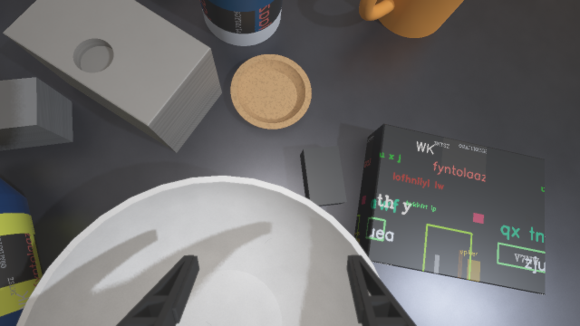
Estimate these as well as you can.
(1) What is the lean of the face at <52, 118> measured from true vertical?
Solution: 0°.
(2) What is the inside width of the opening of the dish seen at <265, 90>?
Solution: 5cm.
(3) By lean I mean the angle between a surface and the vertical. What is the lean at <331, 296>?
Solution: 45°.
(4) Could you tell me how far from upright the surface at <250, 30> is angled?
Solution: 1°.
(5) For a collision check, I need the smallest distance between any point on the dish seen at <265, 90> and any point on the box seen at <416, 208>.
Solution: 5cm.
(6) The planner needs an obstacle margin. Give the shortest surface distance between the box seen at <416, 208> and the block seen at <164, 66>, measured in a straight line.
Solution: 11cm.
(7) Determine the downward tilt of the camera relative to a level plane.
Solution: 76°.
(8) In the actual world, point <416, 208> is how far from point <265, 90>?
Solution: 13cm.
